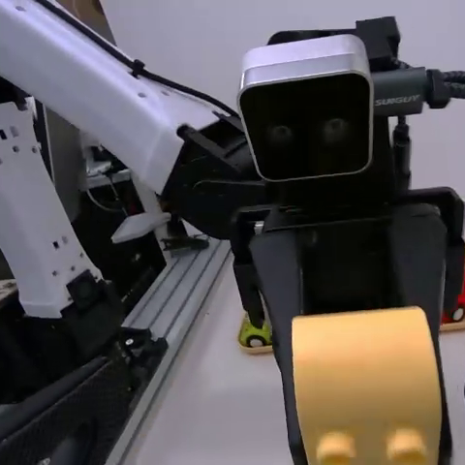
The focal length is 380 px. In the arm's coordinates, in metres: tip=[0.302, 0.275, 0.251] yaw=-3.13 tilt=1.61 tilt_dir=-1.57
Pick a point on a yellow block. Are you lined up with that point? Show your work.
Yellow block: at (366, 373)
Going straight down, the gripper lands at: (291, 376)
Gap right in the picture: about 0.018 m
Gap up in the picture: about -0.012 m
Picture right, in the arm's axes = (cos(yaw), sin(yaw)) = (cos(-3.13), sin(-3.13)) = (-1.000, -0.012)
Picture up, in the arm's axes = (-sin(yaw), cos(yaw)) = (0.012, -1.000)
Move = gap right * picture right + gap up * picture up = 0.018 * (-1.000, -0.012) + (-0.012) * (0.012, -1.000) = (-0.018, 0.012) m
Goal = tip + move = (0.302, 0.275) + (-0.018, 0.012) = (0.284, 0.287) m
Distance to move = sqrt((-0.018)^2 + 0.012^2) = 0.022 m
Lined up (within 0.02 m)? 0.022 >= 0.02, so no
